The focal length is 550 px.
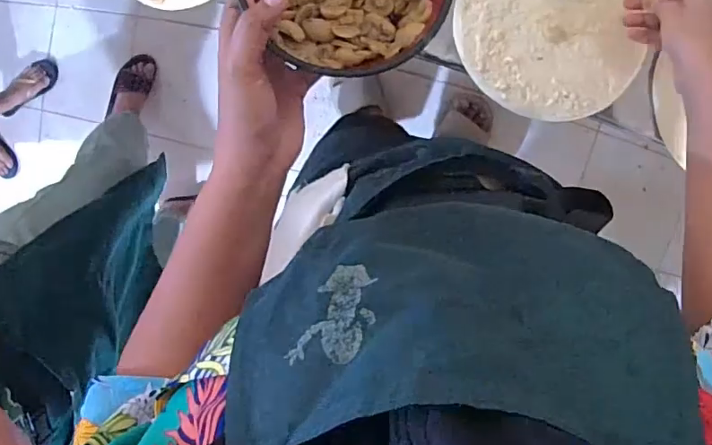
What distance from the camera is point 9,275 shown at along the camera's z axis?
0.611 metres

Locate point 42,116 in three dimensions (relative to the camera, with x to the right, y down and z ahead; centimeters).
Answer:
(-92.2, -31.3, 139.8)

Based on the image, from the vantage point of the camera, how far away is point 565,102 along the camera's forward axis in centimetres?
52.7

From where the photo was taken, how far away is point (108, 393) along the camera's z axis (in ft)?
1.085

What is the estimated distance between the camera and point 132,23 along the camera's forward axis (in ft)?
4.260

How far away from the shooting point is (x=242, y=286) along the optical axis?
369 millimetres

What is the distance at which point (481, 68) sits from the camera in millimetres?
531

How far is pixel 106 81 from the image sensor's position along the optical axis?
134.0 centimetres

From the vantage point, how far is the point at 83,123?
1.404 meters

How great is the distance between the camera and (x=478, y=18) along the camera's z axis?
1.712ft
